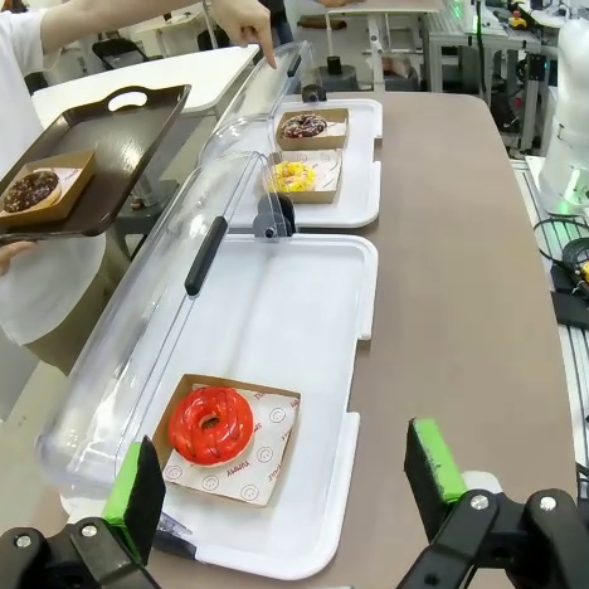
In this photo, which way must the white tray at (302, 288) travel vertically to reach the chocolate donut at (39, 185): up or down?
up
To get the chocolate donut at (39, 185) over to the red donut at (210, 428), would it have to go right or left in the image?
right
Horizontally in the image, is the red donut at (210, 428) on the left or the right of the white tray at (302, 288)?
left
